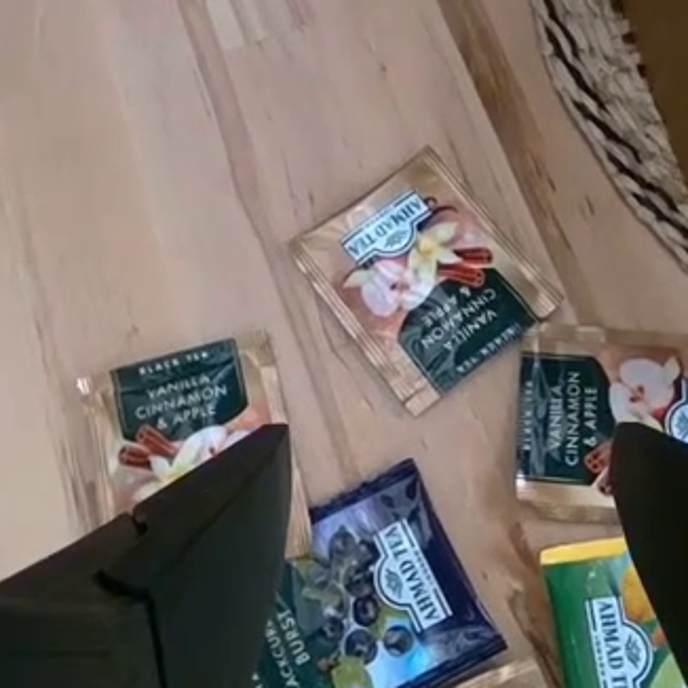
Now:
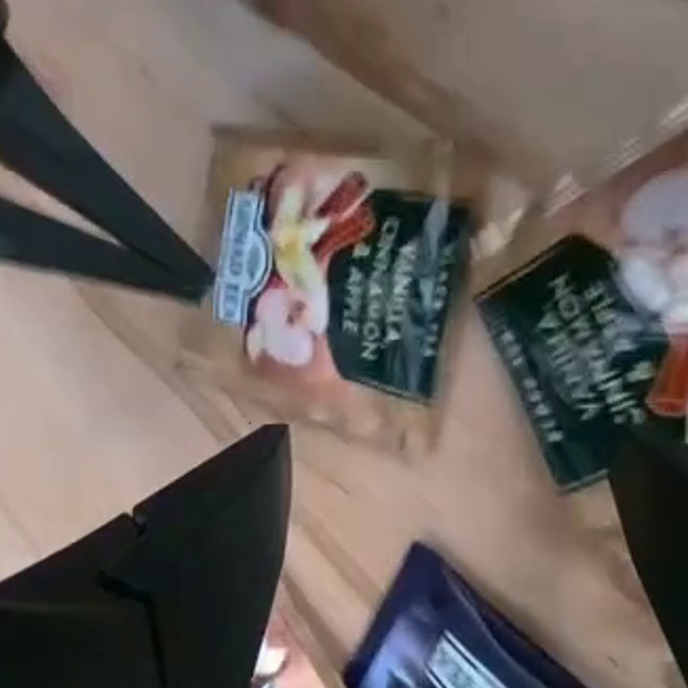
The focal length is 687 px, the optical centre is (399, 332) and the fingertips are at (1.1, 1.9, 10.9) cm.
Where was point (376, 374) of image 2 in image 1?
[420, 356]
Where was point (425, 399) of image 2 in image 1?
[442, 391]
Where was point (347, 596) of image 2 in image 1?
[330, 462]
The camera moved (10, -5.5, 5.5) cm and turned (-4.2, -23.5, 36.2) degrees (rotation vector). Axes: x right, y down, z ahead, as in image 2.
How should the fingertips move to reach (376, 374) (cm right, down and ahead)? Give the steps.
Match in image 1: (420, 356)
Lens distortion: small
Corrected for the turn = (420, 356) rotated by (4.2, 23.5, -36.2) degrees = (698, 196)
Parallax in x = 698 − 376 = 322 px
Pixels from centre = 698 − 399 = 299 px
Depth = (focal length × move right − pixels from centre × move ahead) ÷ parallax = (687 × 10 − 299 × 5.5) ÷ 322 = (6870 − 1644.5) ÷ 322 = 5225.5 ÷ 322 = 16.2 cm
Right of the camera = (x − centre x) × depth ÷ focal length = (376 − 399) × 16.2 ÷ 687 = -0.5 cm
Down from the camera = (y − centre y) × depth ÷ focal length = (374 − 332) × 16.2 ÷ 687 = 1.0 cm
Offset = (right, down, depth) − fingertips = (-0.5, 1.0, 16.2) − (1.1, 1.9, 10.9) = (-1.6, -0.9, 5.3) cm
Between the fingers? no
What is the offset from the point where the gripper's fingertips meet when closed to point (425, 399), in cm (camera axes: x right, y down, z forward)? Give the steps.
Match in image 1: (442, 391)
Lens distortion: small
Corrected for the turn = (442, 391) rotated by (4.2, 23.5, -36.2) degrees = (744, 212)
Parallax in x = 744 − 425 = 319 px
Pixels from centre = 744 − 399 = 345 px
Depth = (focal length × move right − pixels from centre × move ahead) ÷ parallax = (687 × 10 − 345 × 5.5) ÷ 319 = (6870 − 1897.5) ÷ 319 = 4972.5 ÷ 319 = 15.6 cm
Right of the camera = (x − centre x) × depth ÷ focal length = (425 − 399) × 15.6 ÷ 687 = 0.6 cm
Down from the camera = (y − centre y) × depth ÷ focal length = (399 − 332) × 15.6 ÷ 687 = 1.5 cm
Offset = (right, down, depth) − fingertips = (0.6, 1.5, 15.6) − (1.1, 1.9, 10.9) = (-0.5, -0.4, 4.7) cm
Between the fingers? no
